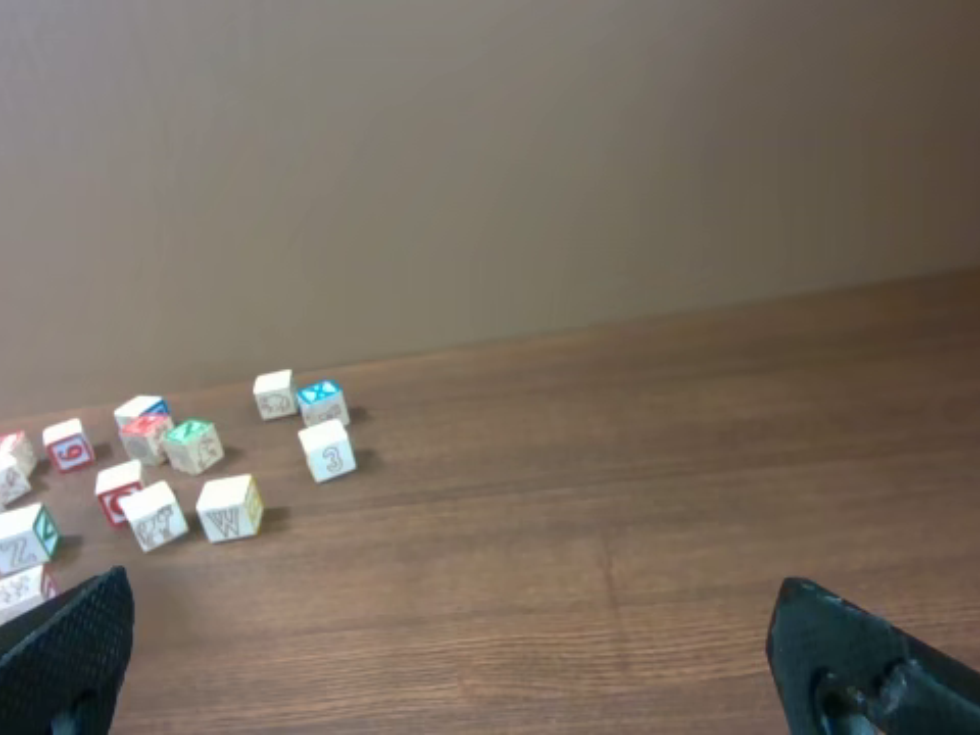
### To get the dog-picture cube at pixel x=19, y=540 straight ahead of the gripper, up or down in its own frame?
Go down.

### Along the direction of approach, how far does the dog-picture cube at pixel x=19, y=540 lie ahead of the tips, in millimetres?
About 263 millimetres, forward only.

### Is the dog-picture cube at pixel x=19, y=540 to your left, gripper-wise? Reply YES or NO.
YES

